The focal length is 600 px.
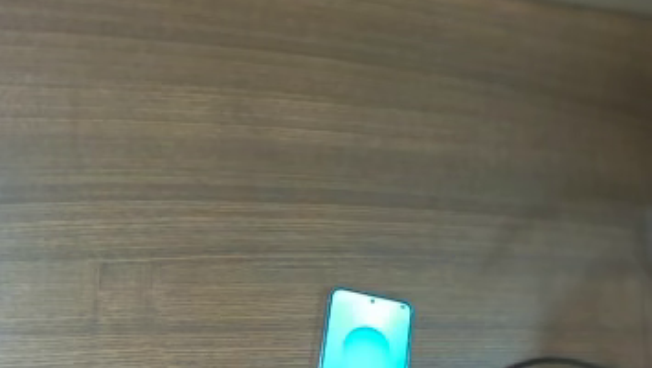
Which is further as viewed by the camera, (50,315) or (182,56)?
(182,56)

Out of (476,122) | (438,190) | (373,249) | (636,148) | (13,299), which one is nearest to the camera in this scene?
(13,299)

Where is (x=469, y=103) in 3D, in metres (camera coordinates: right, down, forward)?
(0.132, -0.073, 0.577)

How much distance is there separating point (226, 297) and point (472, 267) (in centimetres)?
21.5

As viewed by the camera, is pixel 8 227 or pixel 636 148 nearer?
pixel 8 227

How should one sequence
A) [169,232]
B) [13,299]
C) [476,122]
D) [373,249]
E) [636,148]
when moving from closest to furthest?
1. [13,299]
2. [169,232]
3. [373,249]
4. [476,122]
5. [636,148]

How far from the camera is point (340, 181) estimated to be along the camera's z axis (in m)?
0.50

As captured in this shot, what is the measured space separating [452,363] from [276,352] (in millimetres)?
148

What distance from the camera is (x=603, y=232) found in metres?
0.58

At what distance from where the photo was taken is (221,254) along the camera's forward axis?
0.45 meters

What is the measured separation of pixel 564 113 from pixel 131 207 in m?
0.43

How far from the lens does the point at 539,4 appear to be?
650 millimetres

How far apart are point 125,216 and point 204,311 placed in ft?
0.30

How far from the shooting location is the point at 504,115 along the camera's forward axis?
1.920 feet

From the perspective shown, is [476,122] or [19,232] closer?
[19,232]

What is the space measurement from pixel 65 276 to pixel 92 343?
51 millimetres

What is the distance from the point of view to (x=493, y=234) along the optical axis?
536 millimetres

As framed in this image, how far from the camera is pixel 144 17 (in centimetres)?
49.6

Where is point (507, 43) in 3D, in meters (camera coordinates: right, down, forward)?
(0.178, -0.138, 0.617)

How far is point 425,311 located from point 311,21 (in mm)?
274

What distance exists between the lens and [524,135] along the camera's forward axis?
1.921ft

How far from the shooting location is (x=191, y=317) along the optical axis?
0.43 metres

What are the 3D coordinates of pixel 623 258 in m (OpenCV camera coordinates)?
(0.278, 0.071, 0.575)
